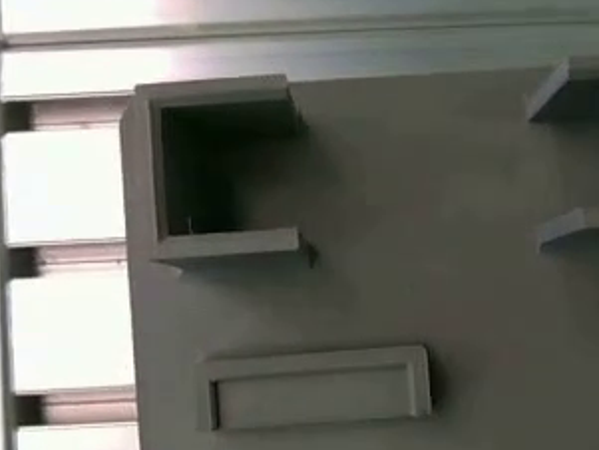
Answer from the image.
Operator: the depth at the spot at (383, 146), in inches? A rough figure will do.
Robot: 8 inches
Operator: Depth of the jig at (526, 391) from the viewer, in inches? A rough figure will do.
Robot: 8 inches
Operator: depth from camera for the spot at (239, 220)
(in inches) A rough figure will do.
Robot: 8 inches
Operator: So is the spot at (418, 8) further from the camera than 5.8 inches, would you say? (Y/N)
Robot: Y
Operator: What distance separates the spot at (62, 24) from the camera, in inches? A rough figure will do.
Robot: 9 inches
Operator: What is the distance between the camera and the spot at (96, 48), in inches? A rough figure will do.
Robot: 9 inches
Operator: Give me the range from the camera to the spot at (235, 305). (in inches) A rough figure will do.
Robot: 8 inches
Operator: distance from camera to the spot at (528, 52), in inches? A rough figure will do.
Robot: 8 inches
